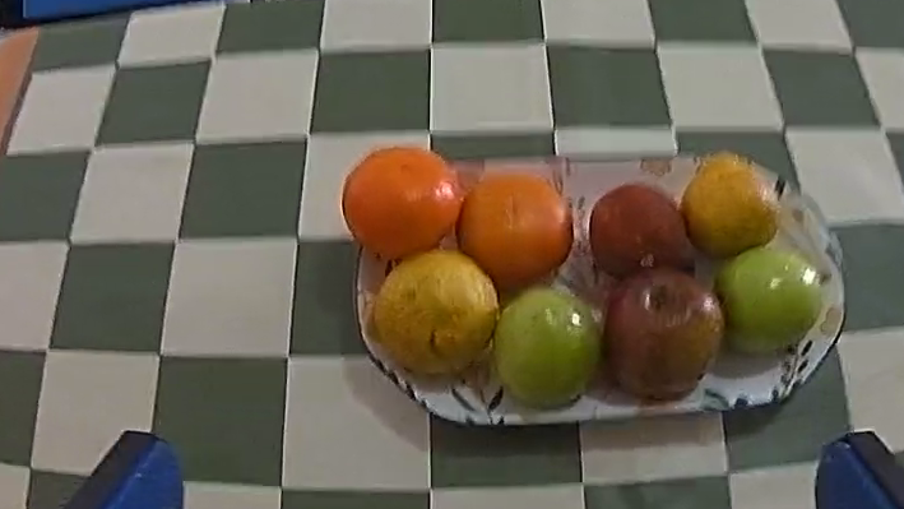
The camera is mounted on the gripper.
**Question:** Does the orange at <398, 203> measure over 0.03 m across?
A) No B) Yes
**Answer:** B) Yes

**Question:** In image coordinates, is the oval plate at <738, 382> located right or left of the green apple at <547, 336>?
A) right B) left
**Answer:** A) right

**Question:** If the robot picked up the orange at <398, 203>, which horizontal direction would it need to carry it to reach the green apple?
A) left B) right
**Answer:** B) right

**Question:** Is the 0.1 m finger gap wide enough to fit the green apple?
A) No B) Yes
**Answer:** B) Yes

